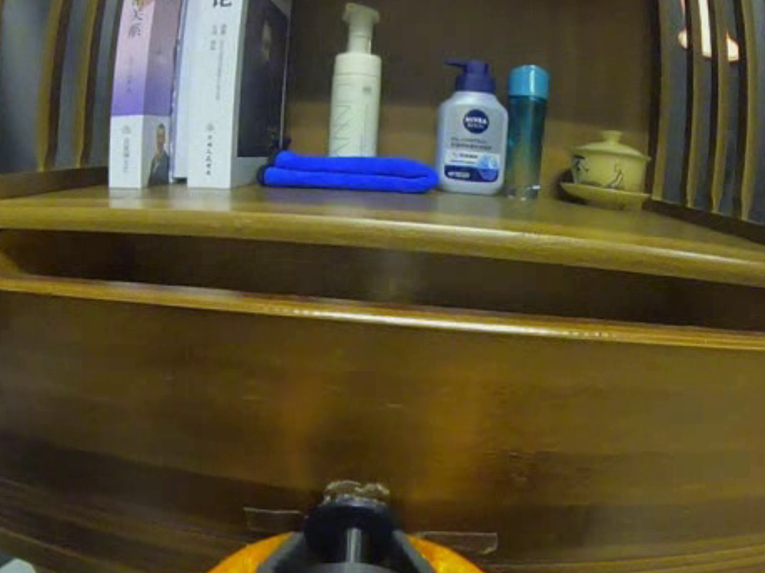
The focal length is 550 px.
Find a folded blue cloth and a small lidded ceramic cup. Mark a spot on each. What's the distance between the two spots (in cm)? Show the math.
Folded blue cloth: pixel (349, 172), depth ≈ 41.2 cm
Small lidded ceramic cup: pixel (607, 164), depth ≈ 44.6 cm
Offset in the image plane ≈ 23.6 cm
Depth offset = 44.6 − 41.2 = 3.4 cm
Total distance = √(offset in the image plane² + depth offset²) = √(23.6² + 3.4²) = 23.8 cm
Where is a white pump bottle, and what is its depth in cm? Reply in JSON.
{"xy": [354, 84], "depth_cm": 43.8}
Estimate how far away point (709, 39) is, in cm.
36.4
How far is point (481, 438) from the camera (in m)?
0.148
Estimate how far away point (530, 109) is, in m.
0.436
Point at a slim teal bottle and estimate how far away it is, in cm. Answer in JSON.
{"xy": [526, 129], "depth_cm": 44.5}
